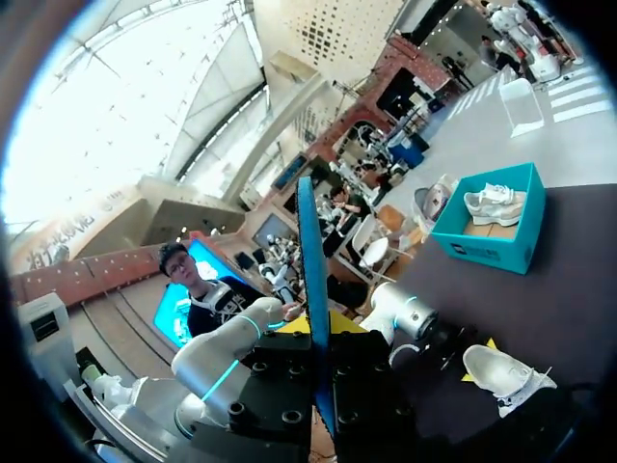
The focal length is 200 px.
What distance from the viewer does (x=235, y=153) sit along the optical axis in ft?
21.915

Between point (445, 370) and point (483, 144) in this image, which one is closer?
point (445, 370)

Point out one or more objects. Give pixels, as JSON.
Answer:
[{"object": "insole", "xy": [315, 290]}]

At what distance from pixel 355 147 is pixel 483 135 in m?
4.374

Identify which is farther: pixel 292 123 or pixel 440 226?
pixel 292 123

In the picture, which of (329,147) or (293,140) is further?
(293,140)

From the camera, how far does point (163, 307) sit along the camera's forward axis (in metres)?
1.288

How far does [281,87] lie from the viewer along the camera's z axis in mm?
5939

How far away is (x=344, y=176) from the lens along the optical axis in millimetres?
5114

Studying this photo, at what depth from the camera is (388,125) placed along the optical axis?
5.773 m

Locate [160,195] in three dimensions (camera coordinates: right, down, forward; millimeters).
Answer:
(-4487, -1153, 4199)

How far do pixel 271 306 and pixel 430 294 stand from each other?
565 mm

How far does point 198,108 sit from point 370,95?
5.489m

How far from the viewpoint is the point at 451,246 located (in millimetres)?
599

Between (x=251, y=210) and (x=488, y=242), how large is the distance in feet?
25.615

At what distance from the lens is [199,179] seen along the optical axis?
6.274 metres

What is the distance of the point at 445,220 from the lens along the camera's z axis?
2.186 ft

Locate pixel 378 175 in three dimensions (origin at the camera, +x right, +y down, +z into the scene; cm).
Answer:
(144.9, -161.8, 499.8)
